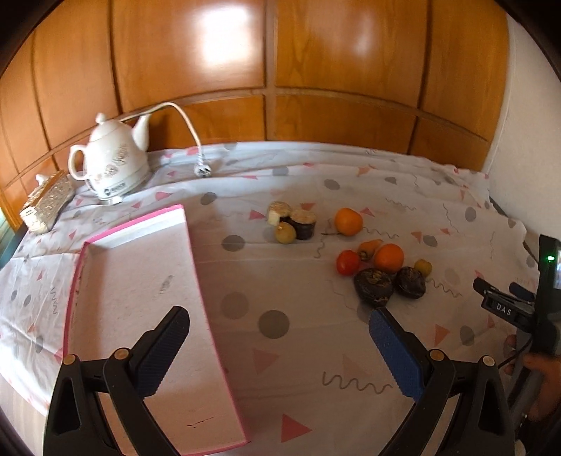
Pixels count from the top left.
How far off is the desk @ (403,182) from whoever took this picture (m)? Its depth is about 0.383 m.
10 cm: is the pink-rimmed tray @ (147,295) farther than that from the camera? Yes.
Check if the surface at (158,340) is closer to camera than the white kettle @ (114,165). Yes.
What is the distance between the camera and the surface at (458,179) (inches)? Maybe 16.6 in.
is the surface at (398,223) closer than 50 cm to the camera Yes.
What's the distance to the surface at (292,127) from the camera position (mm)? Approximately 442 mm.
